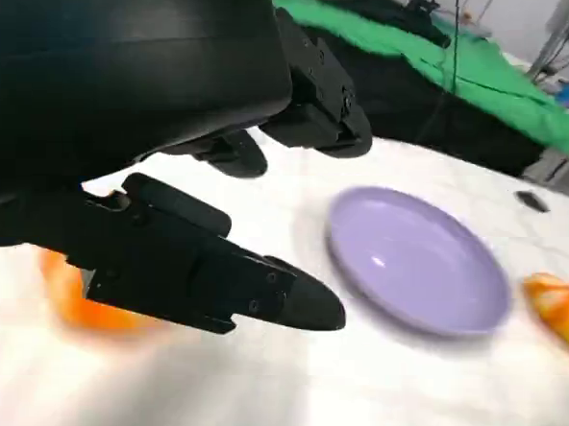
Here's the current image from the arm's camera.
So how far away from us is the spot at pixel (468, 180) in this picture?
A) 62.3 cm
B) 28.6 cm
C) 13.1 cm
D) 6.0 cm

A

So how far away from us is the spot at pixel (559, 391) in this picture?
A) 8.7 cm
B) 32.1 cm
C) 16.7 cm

B

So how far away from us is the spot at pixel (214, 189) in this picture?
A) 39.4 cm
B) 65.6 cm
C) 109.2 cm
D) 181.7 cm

A

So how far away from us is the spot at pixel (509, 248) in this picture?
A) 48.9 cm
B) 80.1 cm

A

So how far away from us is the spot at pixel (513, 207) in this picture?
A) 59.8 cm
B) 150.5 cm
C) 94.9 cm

A

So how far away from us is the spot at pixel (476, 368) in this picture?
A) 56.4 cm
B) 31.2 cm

B

